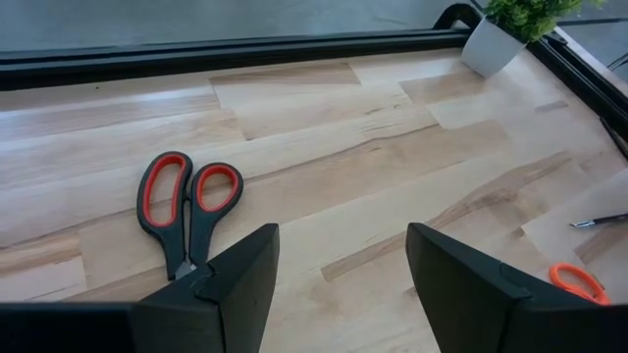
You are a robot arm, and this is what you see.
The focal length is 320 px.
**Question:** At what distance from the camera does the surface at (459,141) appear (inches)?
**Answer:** 15 in.

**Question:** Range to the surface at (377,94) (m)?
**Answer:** 0.39 m.

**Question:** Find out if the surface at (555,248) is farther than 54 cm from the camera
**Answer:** No.

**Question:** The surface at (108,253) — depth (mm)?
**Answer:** 212 mm.

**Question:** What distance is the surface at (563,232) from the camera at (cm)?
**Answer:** 35 cm.

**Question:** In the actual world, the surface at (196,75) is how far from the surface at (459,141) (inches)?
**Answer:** 12 in.

